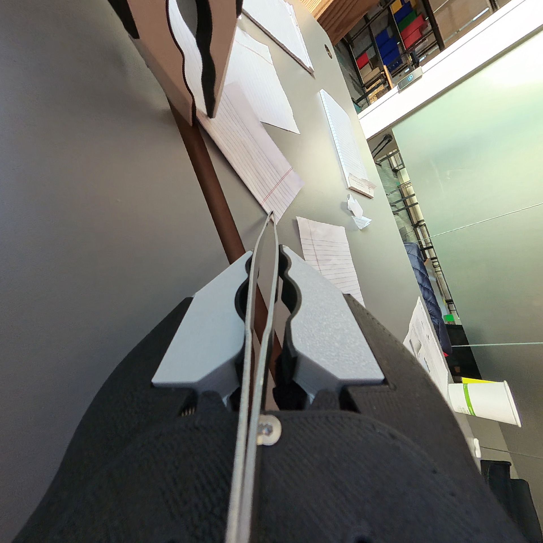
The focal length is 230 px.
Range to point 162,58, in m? Somewhere near 0.139 m.
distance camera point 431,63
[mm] 1521 mm or so.
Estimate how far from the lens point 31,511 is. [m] Roughly 0.082 m from the viewpoint.
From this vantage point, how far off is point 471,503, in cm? I'd say 4.3 cm.
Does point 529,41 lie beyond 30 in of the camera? yes
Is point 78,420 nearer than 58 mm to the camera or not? no
